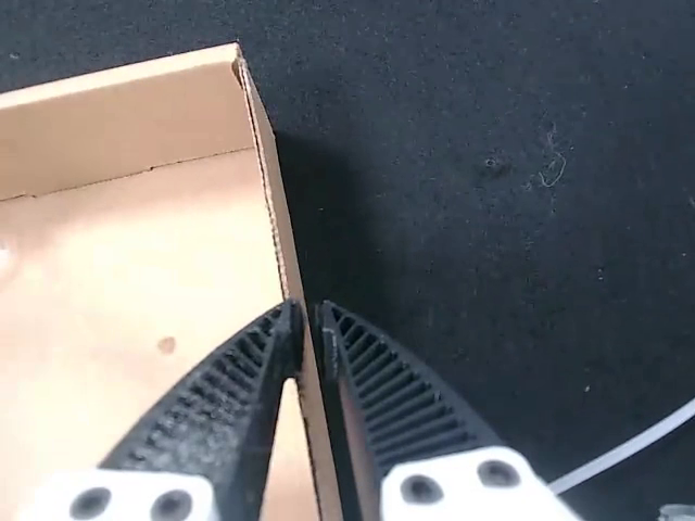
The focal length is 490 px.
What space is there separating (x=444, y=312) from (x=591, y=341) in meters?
0.05

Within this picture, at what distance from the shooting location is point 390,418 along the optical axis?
94 millimetres

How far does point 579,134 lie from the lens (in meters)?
0.18

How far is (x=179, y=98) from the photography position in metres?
0.16

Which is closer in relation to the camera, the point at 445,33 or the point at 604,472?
the point at 604,472

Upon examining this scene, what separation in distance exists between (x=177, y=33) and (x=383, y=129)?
0.327ft

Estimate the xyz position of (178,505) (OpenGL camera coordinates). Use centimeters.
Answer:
(-2.5, -3.8, -7.6)

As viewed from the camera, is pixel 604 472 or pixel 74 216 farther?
pixel 74 216

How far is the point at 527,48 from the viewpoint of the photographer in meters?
0.19

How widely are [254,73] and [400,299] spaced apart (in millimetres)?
109

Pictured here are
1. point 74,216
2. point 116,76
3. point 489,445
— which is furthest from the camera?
point 74,216

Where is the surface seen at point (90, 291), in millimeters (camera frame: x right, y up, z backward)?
(-94, -14, -184)

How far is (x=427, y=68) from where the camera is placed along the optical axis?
19.1cm

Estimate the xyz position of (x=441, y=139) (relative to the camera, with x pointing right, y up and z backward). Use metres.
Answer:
(0.037, 0.043, -0.183)

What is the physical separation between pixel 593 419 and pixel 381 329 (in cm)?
7.1

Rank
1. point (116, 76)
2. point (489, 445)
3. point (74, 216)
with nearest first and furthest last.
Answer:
point (489, 445), point (116, 76), point (74, 216)

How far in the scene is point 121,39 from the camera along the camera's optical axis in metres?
0.21

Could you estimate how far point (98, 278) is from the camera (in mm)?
185

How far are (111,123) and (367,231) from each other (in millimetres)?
93

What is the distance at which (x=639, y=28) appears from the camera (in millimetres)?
183

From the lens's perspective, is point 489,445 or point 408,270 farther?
point 408,270

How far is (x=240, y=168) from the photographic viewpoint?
18.9cm

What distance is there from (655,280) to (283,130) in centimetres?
14.1
